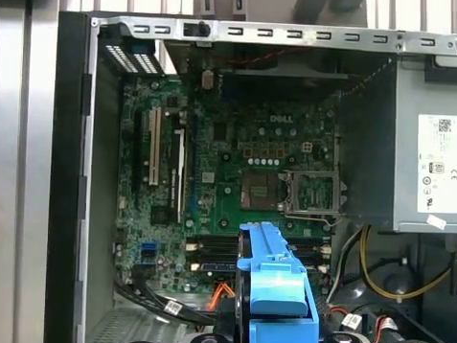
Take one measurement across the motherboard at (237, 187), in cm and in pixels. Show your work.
Physical size ≈ 24.5 cm
Edges: (119, 182), (341, 192)
Apparent size = √((341 − 119)² + (192 − 182)²) = 222 px
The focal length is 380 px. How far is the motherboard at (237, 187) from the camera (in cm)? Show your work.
Distance from the camera = focal length × physical size ÷ apparent size = 380 × 24.5 ÷ 222 = 41.9 cm
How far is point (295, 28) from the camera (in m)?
0.28
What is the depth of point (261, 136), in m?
0.43
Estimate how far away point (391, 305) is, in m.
0.43
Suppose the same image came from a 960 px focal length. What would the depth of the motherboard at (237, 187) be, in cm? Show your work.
Distance from the camera = focal length × physical size ÷ apparent size = 960 × 24.5 ÷ 222 = 105.9 cm
